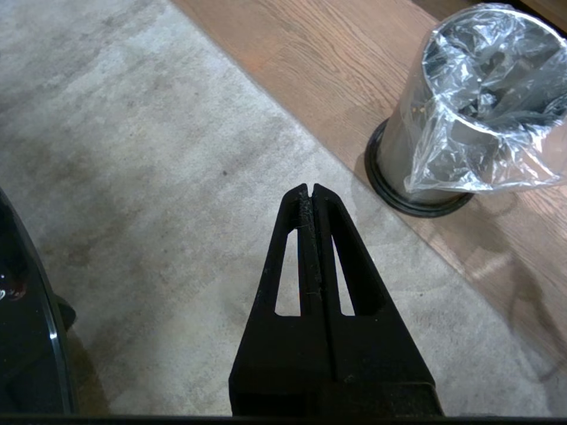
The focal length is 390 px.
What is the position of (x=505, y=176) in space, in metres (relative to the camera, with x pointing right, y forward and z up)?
(0.259, 0.452, 0.041)

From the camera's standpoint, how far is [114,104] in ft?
2.799

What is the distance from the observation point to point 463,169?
46.7cm

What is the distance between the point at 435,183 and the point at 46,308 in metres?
0.430

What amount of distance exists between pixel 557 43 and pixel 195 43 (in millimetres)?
708

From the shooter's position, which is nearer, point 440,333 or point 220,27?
point 440,333

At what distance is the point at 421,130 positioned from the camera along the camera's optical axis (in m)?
0.501

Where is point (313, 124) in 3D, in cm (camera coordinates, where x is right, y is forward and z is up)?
(6.5, 84.1, 19.0)

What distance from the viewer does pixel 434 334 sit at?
2.300 ft

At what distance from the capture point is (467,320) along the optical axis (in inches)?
27.83

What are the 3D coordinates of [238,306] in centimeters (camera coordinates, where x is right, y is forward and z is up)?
(-8.5, 72.3, -17.9)

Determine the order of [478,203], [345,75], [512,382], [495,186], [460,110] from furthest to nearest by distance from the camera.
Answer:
[345,75] → [478,203] → [512,382] → [460,110] → [495,186]

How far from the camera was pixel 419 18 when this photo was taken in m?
0.931

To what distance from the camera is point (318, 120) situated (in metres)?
0.844

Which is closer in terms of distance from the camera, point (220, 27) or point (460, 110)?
point (460, 110)

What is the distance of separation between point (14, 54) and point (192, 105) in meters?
0.459

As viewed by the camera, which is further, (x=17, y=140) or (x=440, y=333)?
(x=17, y=140)

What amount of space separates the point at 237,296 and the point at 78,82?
613 mm

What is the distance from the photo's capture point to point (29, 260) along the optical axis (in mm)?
307

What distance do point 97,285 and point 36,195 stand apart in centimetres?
24.4

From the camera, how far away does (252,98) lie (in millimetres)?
854

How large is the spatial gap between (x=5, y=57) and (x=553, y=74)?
43.24 inches

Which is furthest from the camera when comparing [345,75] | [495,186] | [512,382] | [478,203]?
[345,75]
